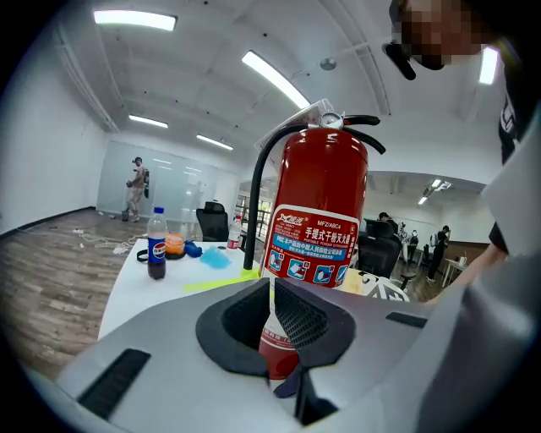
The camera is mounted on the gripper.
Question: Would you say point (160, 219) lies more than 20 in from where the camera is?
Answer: no

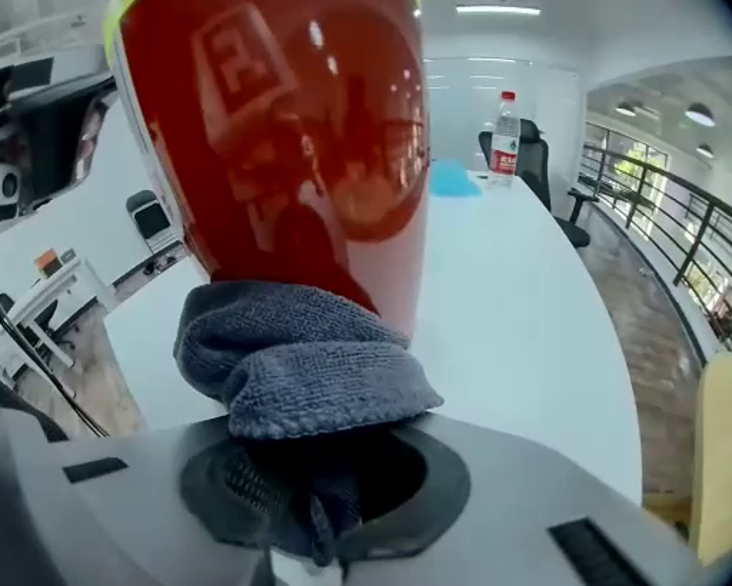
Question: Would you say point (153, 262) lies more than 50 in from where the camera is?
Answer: yes

